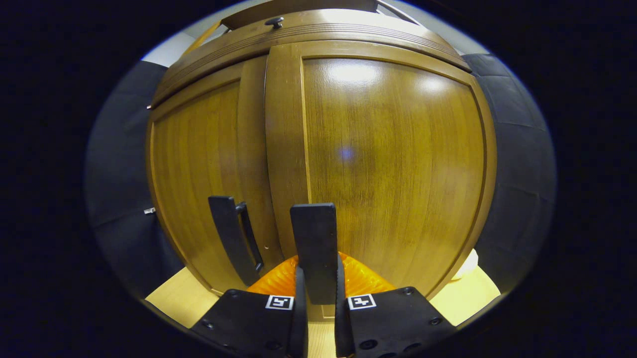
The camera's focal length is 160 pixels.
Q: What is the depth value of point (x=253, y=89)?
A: 114 millimeters.
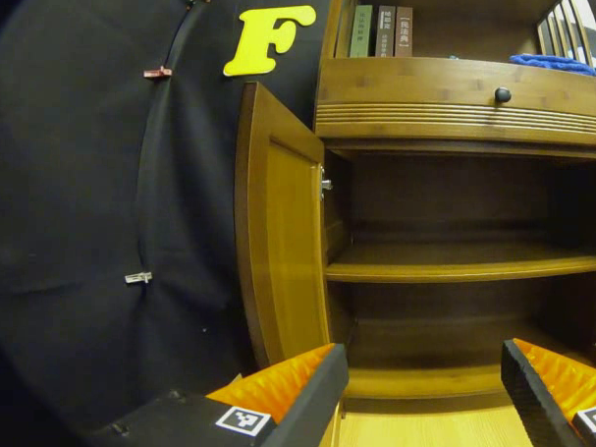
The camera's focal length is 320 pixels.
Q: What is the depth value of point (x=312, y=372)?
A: 125 millimeters.
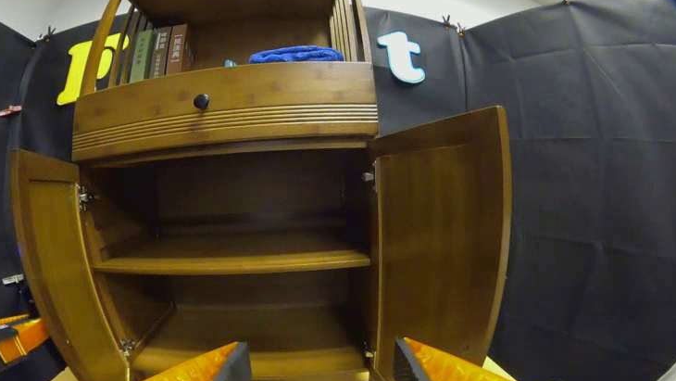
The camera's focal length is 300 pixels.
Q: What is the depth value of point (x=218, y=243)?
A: 637 millimeters.
